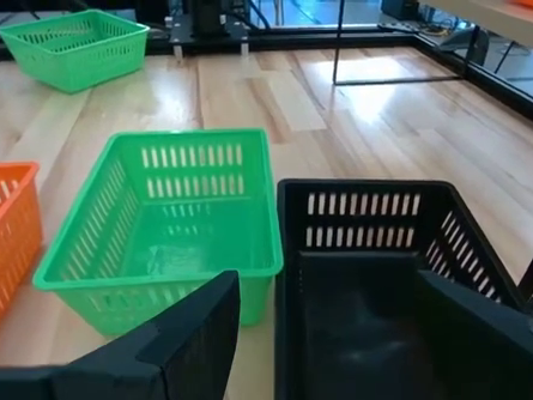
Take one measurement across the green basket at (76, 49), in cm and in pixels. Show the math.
Real size: about 16.0 cm
Edge pixels: (19, 63), (145, 38)
Size in pixels = sqrt((145 - 19)^2 + (63 - 38)^2) = 128 px
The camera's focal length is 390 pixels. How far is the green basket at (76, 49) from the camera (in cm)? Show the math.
Distance = focal length * real size / size in pixels = 390 * 16.0 / 128 = 48.8 cm
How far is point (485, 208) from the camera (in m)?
0.334
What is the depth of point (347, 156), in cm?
38.7
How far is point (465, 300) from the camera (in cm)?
8.4
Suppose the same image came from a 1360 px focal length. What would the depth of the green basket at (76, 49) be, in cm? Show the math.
Distance = focal length * real size / size in pixels = 1360 * 16.0 / 128 = 170.0 cm
